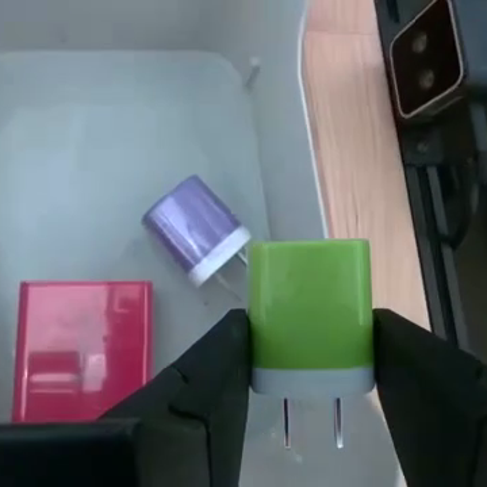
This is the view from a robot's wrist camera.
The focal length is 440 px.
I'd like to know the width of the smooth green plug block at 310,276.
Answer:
3cm
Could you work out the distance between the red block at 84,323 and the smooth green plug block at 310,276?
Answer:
10cm
